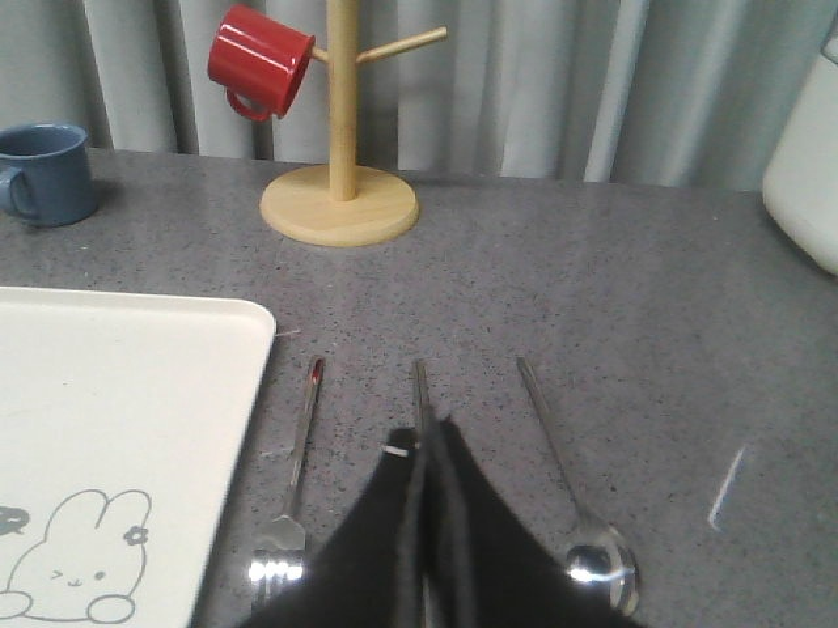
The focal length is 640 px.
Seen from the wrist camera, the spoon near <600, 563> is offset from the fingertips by 0.090 meters right.
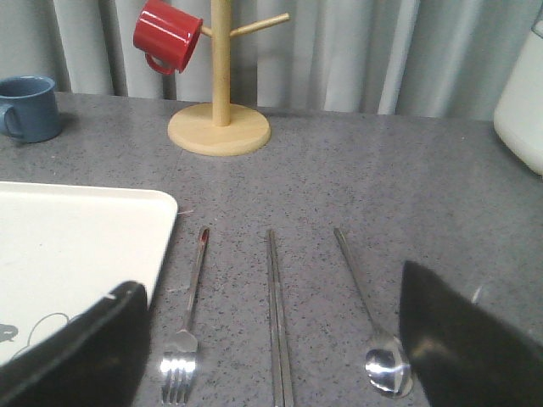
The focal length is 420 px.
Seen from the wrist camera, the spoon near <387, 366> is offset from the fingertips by 0.087 meters right.
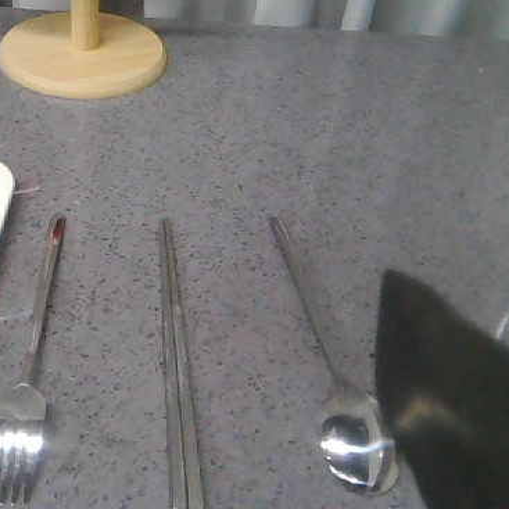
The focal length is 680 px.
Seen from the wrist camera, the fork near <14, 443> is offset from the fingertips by 0.071 meters left.
